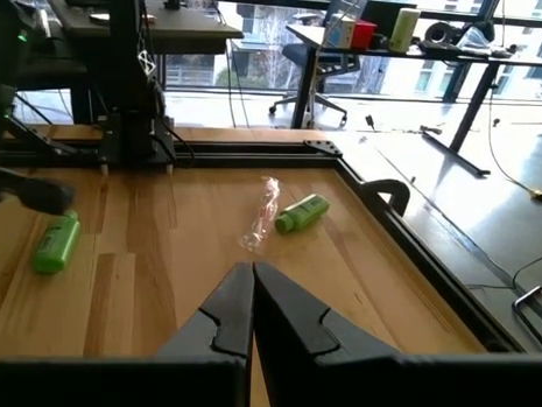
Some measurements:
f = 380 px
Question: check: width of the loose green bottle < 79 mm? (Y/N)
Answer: Y

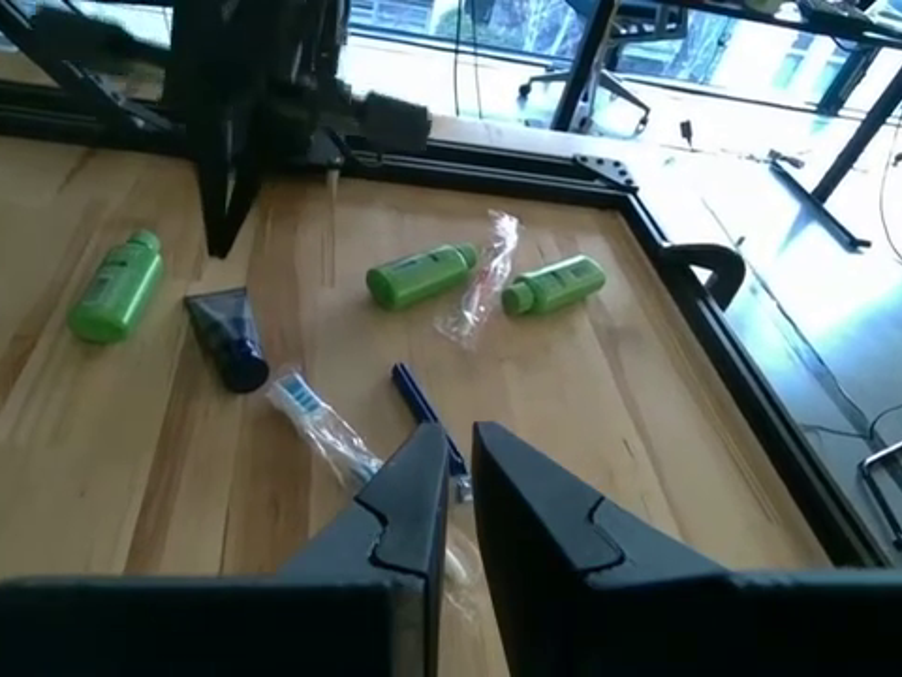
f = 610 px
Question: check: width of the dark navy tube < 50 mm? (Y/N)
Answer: Y

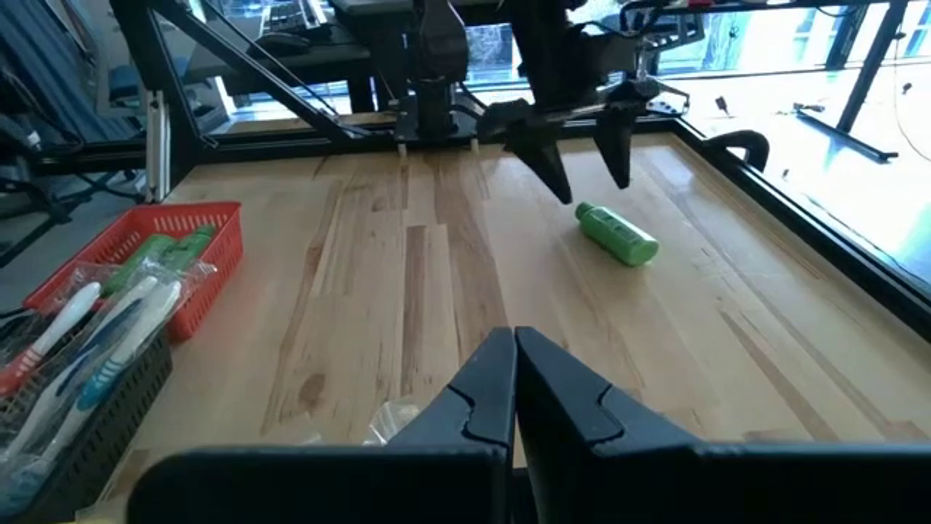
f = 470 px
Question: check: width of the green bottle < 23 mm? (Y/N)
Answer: N

